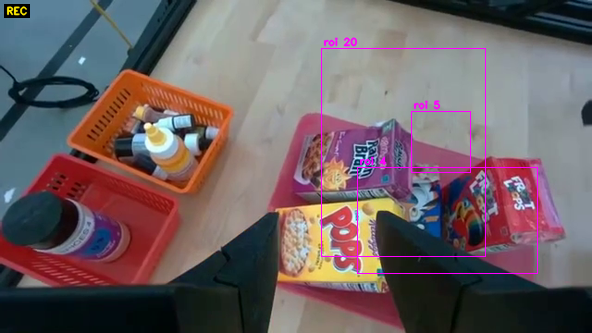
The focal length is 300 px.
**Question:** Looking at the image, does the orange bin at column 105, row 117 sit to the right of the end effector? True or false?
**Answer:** False

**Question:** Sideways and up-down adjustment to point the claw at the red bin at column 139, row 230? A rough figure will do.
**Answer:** Left 19 cm / down 13 cm

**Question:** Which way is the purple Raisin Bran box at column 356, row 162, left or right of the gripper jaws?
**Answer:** Right

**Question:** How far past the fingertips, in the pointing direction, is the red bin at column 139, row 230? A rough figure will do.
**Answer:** About 20 cm

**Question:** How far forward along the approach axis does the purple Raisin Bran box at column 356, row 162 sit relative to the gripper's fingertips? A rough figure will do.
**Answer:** About 19 cm

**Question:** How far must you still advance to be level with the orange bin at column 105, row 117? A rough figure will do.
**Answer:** About 26 cm

